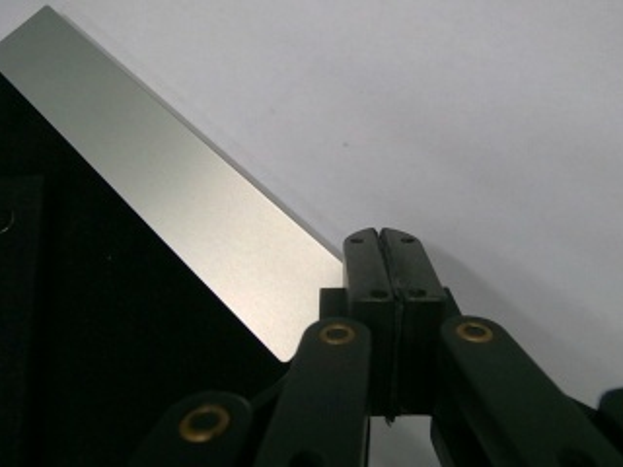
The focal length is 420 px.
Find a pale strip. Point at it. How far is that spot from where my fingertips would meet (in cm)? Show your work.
Where the fingertips would meet: pixel (375, 258), depth ≈ 11.2 cm
Pale strip: pixel (172, 205), depth ≈ 12.9 cm
Forward = object depth - fingertip depth = 12.9 - 11.2 = 1.7 cm
Right of the fingertips ≈ -6.1 cm
Down from the fingertips ≈ -1.5 cm
Total distance = √(forward² + right² + down²) = √(1.7² + (-6.1)² + (-1.5)²) = 6.5 cm
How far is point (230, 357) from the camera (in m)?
0.11
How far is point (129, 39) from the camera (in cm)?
15.5
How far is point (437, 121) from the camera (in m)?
0.13
